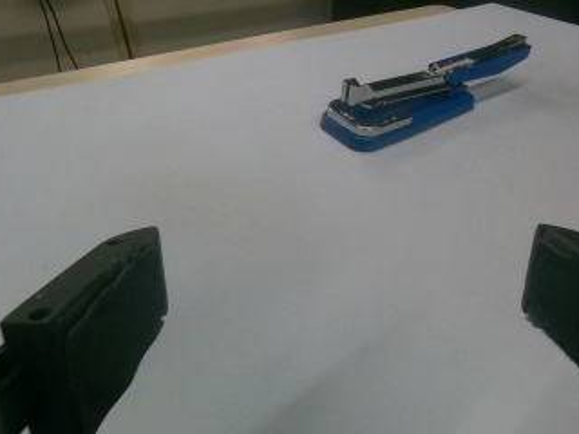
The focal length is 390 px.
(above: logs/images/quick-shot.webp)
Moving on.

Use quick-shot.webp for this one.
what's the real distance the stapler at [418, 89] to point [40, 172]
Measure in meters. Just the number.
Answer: 0.275
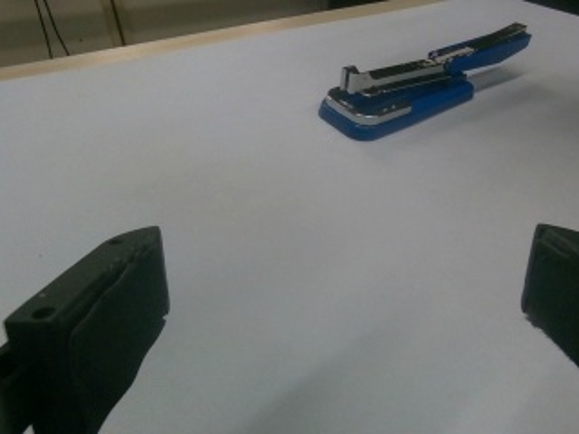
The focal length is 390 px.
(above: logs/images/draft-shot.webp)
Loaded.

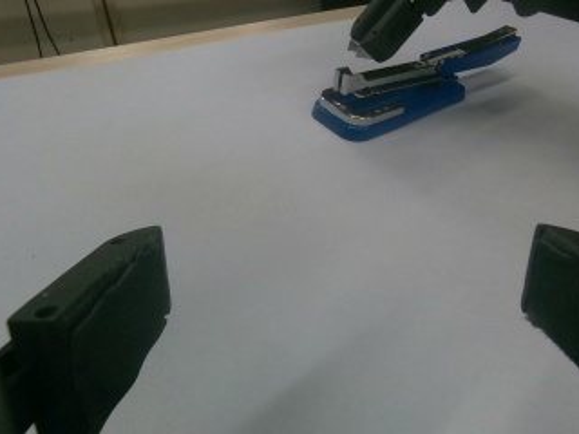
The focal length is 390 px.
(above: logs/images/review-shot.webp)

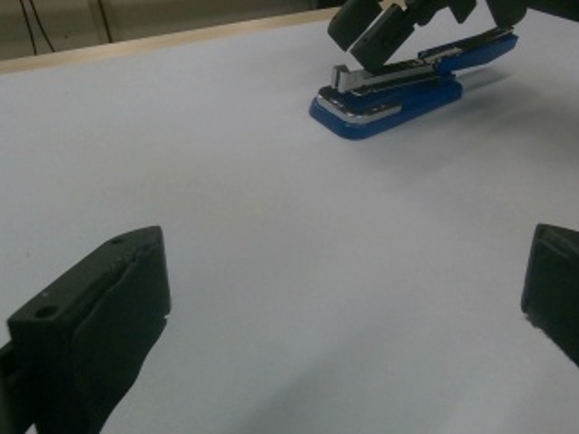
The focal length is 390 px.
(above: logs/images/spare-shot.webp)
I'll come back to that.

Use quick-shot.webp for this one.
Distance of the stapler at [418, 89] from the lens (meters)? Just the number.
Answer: 0.301
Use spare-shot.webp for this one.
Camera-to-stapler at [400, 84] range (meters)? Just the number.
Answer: 0.295
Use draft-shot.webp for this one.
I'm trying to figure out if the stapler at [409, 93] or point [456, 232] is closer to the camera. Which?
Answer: point [456, 232]
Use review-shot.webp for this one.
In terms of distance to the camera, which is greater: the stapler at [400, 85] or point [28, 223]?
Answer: stapler at [400, 85]
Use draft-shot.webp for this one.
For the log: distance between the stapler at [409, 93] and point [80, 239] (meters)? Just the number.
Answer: 0.243
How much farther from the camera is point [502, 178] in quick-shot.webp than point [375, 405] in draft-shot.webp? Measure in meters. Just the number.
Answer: 0.111
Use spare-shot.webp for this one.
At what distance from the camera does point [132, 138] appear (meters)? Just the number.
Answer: 0.271
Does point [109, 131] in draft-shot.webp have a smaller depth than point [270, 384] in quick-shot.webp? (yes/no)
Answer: No
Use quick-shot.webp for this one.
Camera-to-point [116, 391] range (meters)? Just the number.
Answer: 0.072
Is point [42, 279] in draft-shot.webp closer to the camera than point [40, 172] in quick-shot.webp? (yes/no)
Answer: Yes
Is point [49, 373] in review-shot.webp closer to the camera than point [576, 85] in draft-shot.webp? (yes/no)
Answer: Yes
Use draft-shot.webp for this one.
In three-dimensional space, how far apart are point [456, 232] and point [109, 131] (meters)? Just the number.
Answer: 0.242
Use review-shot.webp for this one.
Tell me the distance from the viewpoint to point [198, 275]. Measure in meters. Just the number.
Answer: 0.189
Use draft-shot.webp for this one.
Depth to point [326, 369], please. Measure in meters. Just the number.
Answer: 0.154
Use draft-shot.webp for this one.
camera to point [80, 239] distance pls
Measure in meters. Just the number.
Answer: 0.205
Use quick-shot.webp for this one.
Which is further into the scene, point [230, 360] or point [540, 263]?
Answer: point [230, 360]
